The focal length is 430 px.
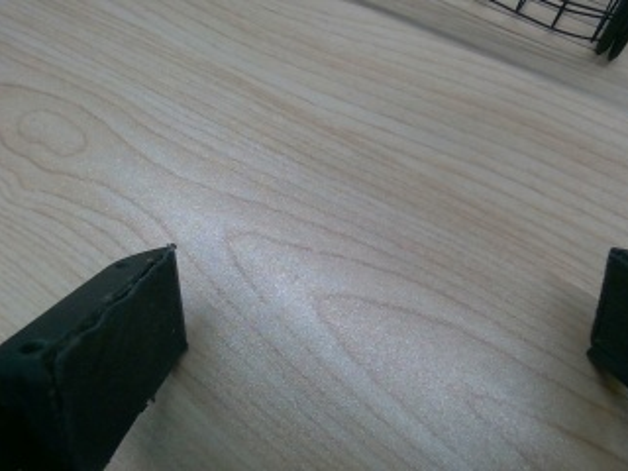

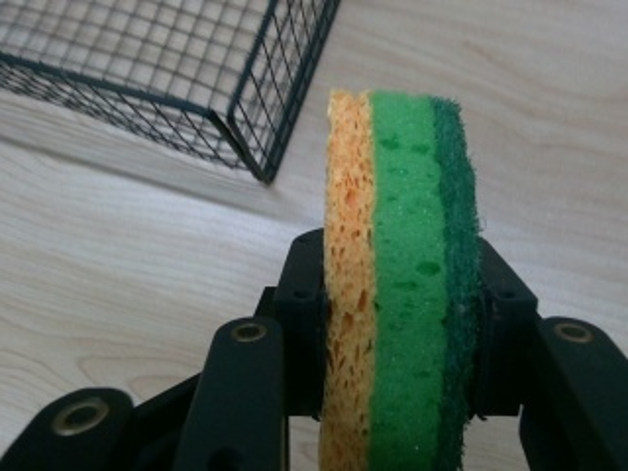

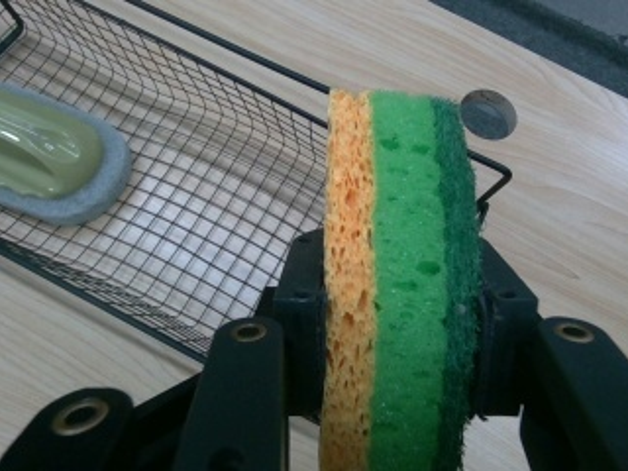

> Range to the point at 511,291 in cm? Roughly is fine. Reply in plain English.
7 cm.
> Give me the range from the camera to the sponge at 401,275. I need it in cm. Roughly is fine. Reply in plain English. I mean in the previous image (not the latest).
7 cm from the camera.
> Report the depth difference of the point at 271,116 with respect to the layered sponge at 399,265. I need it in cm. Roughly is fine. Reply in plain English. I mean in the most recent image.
by 26 cm
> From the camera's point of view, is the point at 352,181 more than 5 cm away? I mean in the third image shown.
Yep.
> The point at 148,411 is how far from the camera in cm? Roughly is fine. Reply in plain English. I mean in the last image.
7 cm.
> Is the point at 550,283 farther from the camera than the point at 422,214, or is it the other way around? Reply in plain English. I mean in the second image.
The point at 550,283.
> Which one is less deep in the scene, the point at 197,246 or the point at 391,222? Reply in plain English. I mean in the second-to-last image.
Closer: the point at 391,222
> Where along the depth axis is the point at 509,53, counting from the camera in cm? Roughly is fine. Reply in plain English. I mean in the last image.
Maybe 37 cm.
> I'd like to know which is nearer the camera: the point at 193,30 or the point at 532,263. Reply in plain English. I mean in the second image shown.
That would be the point at 532,263.
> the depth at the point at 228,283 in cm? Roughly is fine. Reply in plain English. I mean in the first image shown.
10 cm or so.
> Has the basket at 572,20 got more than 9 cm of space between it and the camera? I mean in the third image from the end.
Yep.
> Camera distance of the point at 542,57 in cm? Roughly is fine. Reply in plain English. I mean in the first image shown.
Roughly 13 cm from the viewpoint.
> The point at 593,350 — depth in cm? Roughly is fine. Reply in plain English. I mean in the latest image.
Around 6 cm.
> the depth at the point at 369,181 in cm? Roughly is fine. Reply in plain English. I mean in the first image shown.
Roughly 11 cm.
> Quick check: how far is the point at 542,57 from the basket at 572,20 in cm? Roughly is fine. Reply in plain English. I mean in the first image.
Estimated: 2 cm.
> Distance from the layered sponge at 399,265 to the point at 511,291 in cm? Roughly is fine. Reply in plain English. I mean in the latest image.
That's roughly 2 cm.
